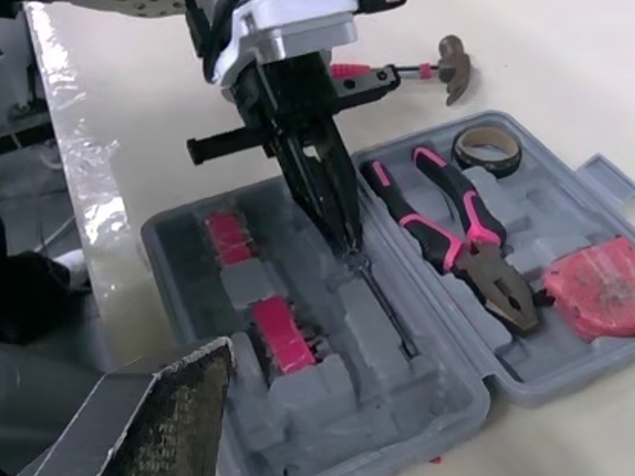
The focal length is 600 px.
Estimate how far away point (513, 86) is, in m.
0.438
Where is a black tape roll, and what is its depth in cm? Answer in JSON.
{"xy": [484, 147], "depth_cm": 37.6}
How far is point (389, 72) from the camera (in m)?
0.329
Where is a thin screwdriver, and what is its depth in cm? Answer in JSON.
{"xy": [384, 296], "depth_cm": 30.4}
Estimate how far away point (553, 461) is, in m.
0.257
